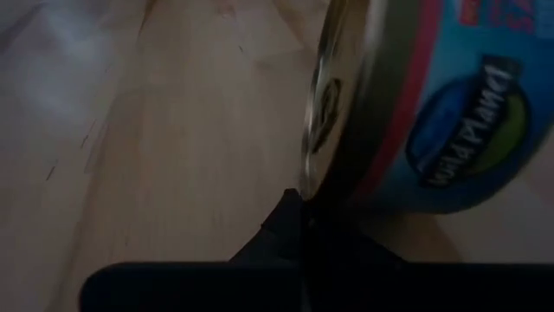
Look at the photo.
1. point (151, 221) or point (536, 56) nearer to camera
point (536, 56)
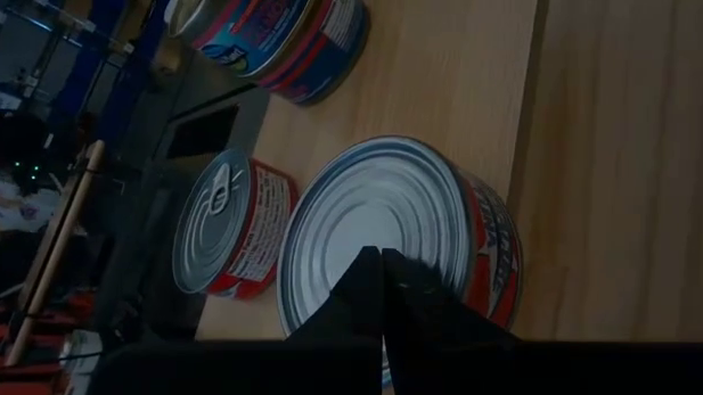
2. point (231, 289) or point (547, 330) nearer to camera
point (231, 289)
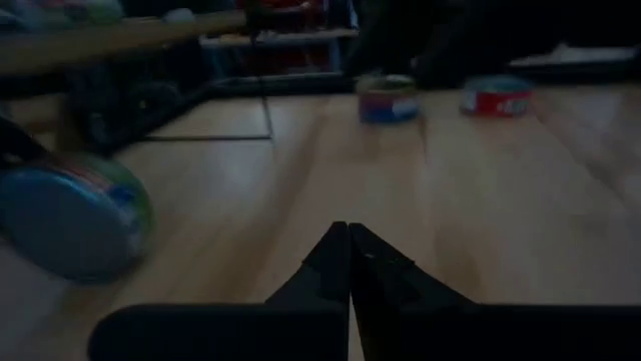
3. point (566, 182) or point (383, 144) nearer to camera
point (566, 182)
